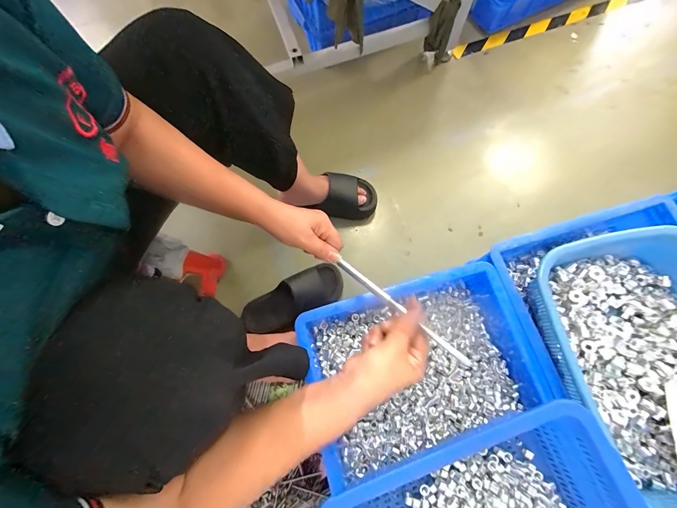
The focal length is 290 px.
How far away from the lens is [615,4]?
983 mm

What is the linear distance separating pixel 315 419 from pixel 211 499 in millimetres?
109

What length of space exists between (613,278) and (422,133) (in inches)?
24.25

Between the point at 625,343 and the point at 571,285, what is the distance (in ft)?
0.331

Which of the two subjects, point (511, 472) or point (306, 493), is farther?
point (306, 493)

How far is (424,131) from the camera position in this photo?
0.880 meters

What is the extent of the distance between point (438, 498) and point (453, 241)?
1.878 feet

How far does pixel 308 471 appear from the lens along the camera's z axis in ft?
1.705

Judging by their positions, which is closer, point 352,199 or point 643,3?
point 352,199

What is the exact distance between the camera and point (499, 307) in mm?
463

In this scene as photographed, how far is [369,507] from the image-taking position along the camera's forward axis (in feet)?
1.189

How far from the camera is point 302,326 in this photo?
41.2cm

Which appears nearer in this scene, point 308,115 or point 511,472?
point 511,472

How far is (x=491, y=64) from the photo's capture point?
92.6 cm

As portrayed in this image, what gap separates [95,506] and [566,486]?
47.4cm

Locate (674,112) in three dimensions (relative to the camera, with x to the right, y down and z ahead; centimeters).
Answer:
(91.4, -38.5, 79.0)

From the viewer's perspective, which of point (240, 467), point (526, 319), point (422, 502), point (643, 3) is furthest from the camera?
point (643, 3)

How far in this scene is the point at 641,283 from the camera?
1.456ft

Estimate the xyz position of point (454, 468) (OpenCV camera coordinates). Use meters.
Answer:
(0.146, 0.271, 0.365)

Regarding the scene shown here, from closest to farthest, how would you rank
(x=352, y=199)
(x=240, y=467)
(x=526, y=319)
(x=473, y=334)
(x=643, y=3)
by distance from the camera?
(x=240, y=467) → (x=526, y=319) → (x=473, y=334) → (x=352, y=199) → (x=643, y=3)

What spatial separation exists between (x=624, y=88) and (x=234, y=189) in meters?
1.160

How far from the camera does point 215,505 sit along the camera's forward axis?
0.835 feet

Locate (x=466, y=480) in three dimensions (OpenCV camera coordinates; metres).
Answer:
(0.159, 0.281, 0.360)
